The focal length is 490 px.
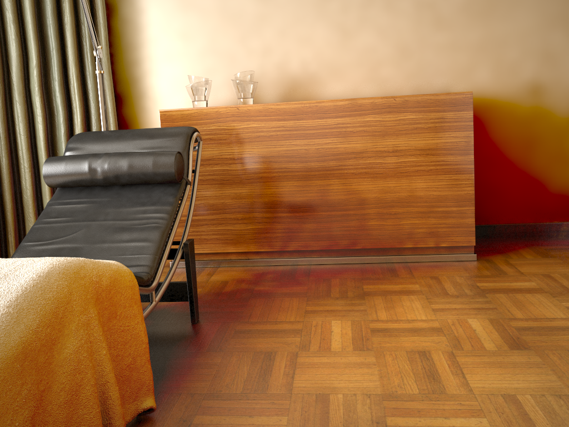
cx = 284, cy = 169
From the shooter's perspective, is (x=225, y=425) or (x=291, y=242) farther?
(x=291, y=242)

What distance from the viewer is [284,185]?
2.68 metres

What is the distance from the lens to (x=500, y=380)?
1.45m

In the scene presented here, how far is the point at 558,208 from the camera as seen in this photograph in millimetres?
2970

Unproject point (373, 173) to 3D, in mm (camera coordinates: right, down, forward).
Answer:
(476, 24, 2621)

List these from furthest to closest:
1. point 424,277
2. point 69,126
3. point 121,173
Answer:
point 69,126
point 424,277
point 121,173

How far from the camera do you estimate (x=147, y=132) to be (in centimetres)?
218

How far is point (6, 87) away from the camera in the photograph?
2704mm

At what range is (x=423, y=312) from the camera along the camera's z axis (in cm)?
198

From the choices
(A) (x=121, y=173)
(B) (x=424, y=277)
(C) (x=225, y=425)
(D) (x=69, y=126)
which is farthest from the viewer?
(D) (x=69, y=126)

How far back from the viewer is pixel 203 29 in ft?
10.1

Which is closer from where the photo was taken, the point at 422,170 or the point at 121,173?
the point at 121,173

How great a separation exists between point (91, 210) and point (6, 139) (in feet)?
3.54

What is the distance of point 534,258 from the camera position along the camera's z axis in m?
2.60

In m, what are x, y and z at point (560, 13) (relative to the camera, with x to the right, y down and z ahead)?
(1.61, -0.91, 2.86)

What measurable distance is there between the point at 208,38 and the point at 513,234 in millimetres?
2245

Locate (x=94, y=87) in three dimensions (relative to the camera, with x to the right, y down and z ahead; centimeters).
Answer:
(-111, -48, 287)

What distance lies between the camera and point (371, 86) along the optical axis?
3005 millimetres

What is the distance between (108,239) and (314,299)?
93 cm

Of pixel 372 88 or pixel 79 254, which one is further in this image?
pixel 372 88

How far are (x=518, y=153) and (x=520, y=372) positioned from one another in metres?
1.77

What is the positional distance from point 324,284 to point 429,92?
1.37m

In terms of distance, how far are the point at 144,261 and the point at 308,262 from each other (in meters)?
1.21
